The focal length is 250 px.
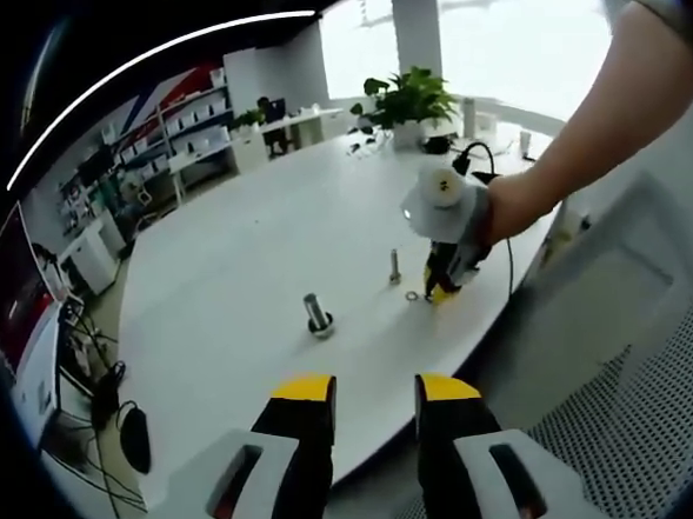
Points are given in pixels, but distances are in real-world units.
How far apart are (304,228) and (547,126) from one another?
2.39 meters

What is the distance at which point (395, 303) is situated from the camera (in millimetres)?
359

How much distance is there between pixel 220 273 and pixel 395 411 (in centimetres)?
44.0

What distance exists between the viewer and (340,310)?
36.7 cm

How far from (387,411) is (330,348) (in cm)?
11.5

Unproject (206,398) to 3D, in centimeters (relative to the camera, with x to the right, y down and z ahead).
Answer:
(-20.7, 19.5, 27.6)

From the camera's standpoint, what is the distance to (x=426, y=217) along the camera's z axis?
0.736ft

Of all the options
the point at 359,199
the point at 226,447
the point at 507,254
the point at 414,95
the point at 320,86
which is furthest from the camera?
the point at 320,86

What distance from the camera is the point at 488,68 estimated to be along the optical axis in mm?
1614

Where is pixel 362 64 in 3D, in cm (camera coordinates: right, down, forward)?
(16.0, -293.2, 289.8)

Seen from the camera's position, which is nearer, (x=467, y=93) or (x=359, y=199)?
(x=359, y=199)

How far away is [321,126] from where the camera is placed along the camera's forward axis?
3.10 metres

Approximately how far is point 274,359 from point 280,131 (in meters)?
4.13

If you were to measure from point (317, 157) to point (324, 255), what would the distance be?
0.74m

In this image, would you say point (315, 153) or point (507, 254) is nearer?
point (507, 254)

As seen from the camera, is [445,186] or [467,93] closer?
[445,186]

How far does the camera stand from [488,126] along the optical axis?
1.24 meters

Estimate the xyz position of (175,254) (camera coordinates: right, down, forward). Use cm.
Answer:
(-50.9, -1.7, 61.5)

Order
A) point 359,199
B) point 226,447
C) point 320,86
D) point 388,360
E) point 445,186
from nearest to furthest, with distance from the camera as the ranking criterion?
1. point 226,447
2. point 445,186
3. point 388,360
4. point 359,199
5. point 320,86

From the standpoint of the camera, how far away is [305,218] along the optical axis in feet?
2.00

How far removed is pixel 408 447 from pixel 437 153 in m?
0.96

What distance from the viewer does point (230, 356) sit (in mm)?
330

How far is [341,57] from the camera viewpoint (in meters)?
3.08
